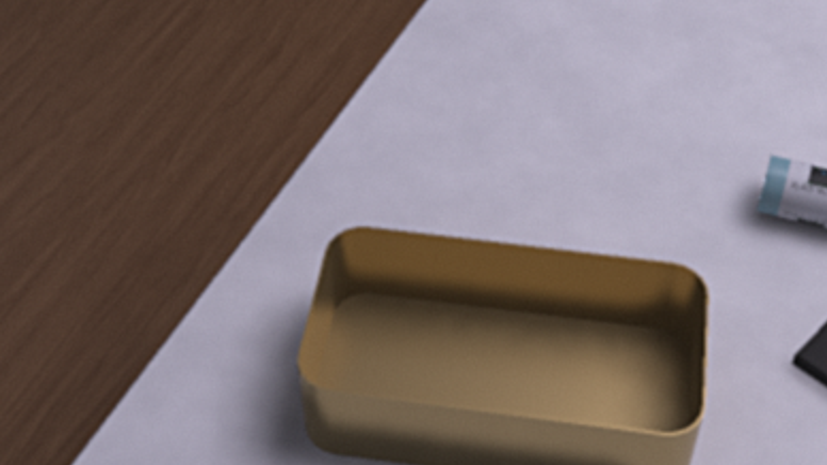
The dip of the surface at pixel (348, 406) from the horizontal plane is 90°.
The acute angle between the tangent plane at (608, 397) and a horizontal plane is 0°.
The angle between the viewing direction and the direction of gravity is 40°.
